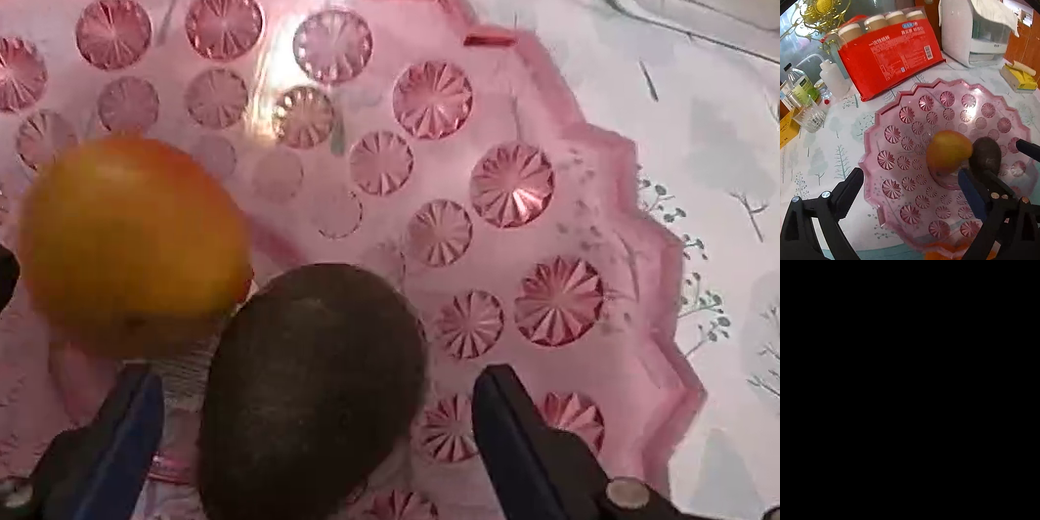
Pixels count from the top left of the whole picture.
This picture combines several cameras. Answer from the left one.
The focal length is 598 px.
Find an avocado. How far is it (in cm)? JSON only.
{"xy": [309, 405], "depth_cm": 13.2}
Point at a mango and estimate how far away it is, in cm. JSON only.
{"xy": [133, 244], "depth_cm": 14.4}
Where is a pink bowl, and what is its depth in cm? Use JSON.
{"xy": [560, 151], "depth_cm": 18.2}
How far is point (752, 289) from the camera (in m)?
0.229
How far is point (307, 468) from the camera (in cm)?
13.1
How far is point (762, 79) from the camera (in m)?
0.327
